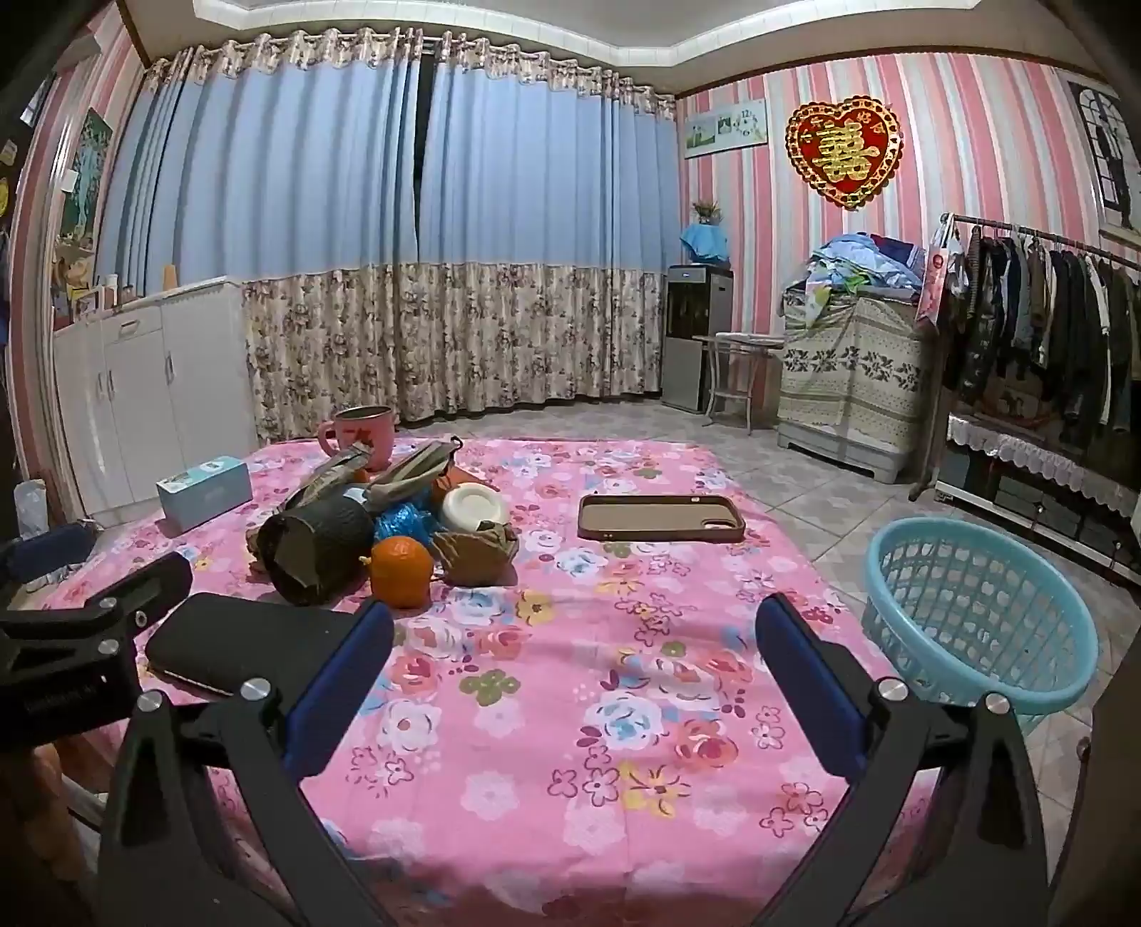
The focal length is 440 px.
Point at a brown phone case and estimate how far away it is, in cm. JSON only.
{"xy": [659, 516], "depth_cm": 39.9}
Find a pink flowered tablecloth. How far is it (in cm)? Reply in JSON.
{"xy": [570, 713], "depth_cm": 19.0}
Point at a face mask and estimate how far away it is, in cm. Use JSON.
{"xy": [413, 468], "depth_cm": 34.4}
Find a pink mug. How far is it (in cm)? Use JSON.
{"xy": [359, 427], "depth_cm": 47.4}
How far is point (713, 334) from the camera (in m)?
2.73
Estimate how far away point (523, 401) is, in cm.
283.6
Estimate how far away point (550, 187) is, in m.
2.39
